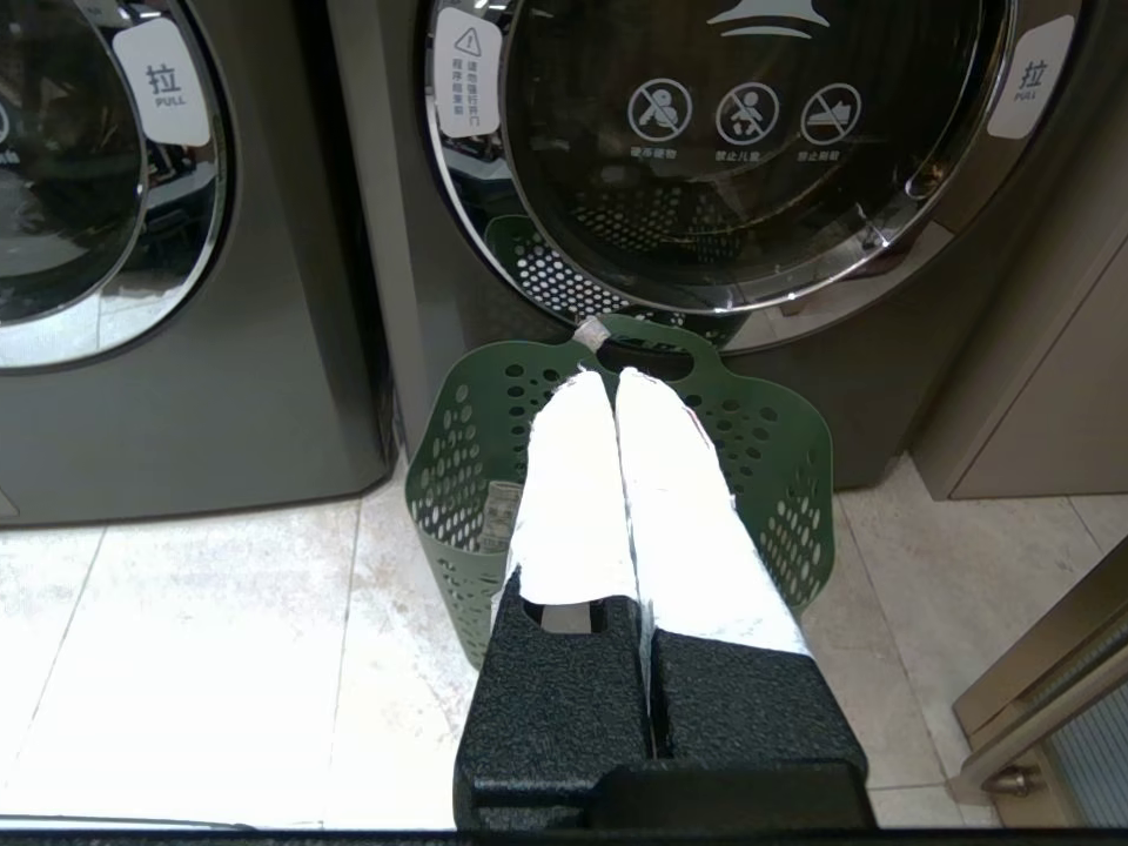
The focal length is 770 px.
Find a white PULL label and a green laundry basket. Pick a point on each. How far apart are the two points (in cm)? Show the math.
White PULL label: at (465, 45), depth ~ 58.4 cm
Green laundry basket: at (767, 430), depth ~ 81.6 cm
Offset in the image plane ~ 41.9 cm
Depth offset = 81.6 - 58.4 = 23.2 cm
Distance = sqrt(offset in the image plane**2 + depth offset**2) = sqrt(41.9**2 + 23.2**2) = 47.9 cm
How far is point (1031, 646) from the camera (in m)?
0.74
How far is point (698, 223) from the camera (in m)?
0.72
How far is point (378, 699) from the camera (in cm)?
86.5
